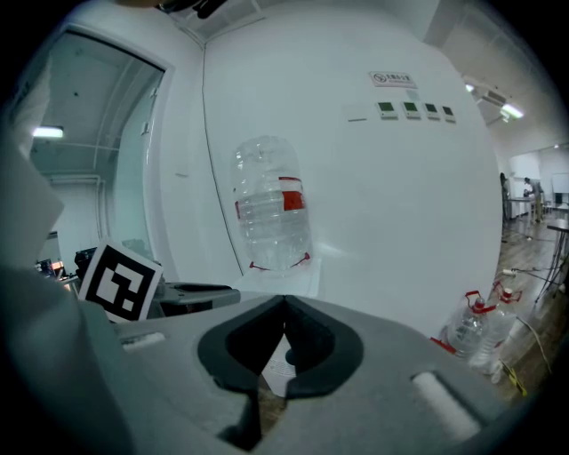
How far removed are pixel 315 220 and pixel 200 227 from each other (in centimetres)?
70.0

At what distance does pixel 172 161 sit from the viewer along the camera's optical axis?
2.112 ft

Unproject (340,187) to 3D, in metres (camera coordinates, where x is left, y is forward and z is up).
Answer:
(-0.233, 0.537, 0.168)

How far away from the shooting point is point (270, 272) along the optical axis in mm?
466

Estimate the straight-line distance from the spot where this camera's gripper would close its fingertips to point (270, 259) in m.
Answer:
0.340

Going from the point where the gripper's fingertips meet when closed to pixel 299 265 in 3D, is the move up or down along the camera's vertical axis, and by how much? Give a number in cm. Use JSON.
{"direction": "down", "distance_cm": 8.6}

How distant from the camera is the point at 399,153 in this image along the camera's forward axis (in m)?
0.434

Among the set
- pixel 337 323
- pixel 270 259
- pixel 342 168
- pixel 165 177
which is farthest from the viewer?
pixel 165 177

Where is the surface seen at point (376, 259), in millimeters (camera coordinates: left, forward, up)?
(-407, 525, -142)

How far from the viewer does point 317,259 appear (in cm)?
55.0

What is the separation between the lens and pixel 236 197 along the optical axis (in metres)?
0.425

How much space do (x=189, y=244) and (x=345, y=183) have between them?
3.007 ft

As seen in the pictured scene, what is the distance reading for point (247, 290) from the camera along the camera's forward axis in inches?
15.65

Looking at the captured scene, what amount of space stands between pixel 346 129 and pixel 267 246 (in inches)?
23.48

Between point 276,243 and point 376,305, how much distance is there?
1.998 feet

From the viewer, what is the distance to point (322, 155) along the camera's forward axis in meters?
0.537

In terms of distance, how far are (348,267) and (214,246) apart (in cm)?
74.5

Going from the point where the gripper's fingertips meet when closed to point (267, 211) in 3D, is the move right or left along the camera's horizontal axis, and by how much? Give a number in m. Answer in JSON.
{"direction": "left", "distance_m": 0.046}

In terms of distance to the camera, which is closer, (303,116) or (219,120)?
(303,116)

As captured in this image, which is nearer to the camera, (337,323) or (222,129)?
(337,323)

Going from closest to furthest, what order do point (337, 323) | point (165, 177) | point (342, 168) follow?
point (337, 323) < point (342, 168) < point (165, 177)

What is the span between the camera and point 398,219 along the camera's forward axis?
475 mm

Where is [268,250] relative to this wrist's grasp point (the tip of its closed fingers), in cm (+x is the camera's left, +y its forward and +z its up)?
(4.8, 31.1, -1.9)

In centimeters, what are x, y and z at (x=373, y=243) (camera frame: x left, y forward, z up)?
(-38.6, 52.2, -7.3)

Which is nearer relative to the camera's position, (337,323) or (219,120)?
(337,323)

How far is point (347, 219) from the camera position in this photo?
545mm

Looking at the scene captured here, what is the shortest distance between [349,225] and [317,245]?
0.168m
